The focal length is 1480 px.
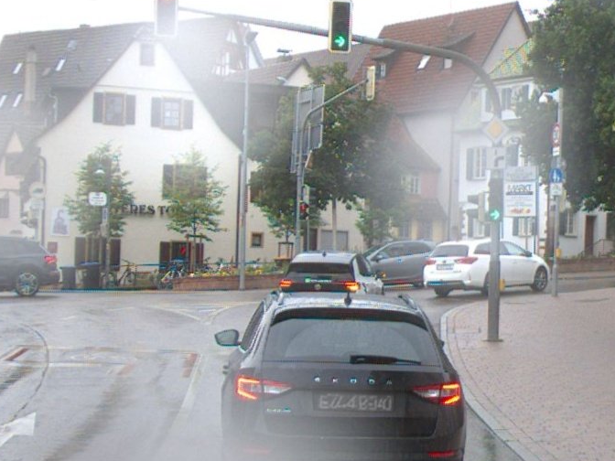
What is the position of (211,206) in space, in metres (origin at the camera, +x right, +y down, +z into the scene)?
(-4.29, -1.03, 67.93)

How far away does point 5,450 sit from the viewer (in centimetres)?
1352

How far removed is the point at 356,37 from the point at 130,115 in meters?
39.8

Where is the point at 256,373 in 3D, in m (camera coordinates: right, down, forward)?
(-0.33, 0.89, 9.75)

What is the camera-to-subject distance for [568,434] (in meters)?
15.2

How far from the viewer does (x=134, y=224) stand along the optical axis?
67.0m

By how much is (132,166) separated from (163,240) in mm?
3413

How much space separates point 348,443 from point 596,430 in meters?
6.27

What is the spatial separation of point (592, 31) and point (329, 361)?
164 ft

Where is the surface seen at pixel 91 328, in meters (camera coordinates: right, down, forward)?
(-4.18, 1.83, 29.35)

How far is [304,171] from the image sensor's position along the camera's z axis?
1931 inches

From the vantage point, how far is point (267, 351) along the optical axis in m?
9.82

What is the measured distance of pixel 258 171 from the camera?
5620 centimetres

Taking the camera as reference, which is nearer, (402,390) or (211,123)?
(402,390)

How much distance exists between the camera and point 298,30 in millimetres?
28423

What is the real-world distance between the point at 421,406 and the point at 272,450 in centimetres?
102

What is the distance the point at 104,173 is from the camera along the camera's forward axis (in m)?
55.2

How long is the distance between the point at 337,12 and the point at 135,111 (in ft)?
131

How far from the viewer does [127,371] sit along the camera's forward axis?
842 inches
